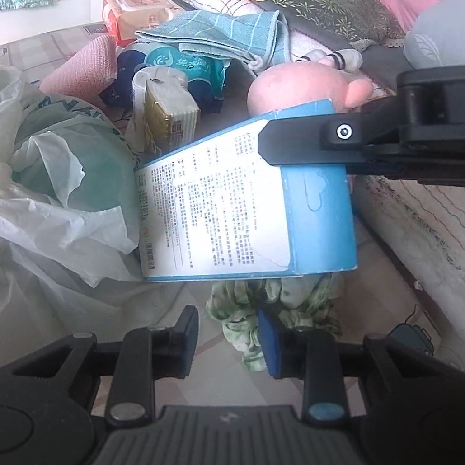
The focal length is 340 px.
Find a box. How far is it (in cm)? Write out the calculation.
Pixel: (220, 213)
Edge pixels: (233, 126), (251, 278)
Apparent size = √((251 − 233)² + (278 − 126)²) = 153 px
Actual size ≈ 6.6 cm
Distance = focal length × actual size ÷ apparent size = 340 × 6.6 ÷ 153 = 14.7 cm
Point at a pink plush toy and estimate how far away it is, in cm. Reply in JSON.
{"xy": [301, 82], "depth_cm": 25.6}
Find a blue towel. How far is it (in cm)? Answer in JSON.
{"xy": [253, 39], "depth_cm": 36.2}
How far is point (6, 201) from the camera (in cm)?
13.1
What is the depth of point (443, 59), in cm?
40.6
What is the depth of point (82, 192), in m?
0.16
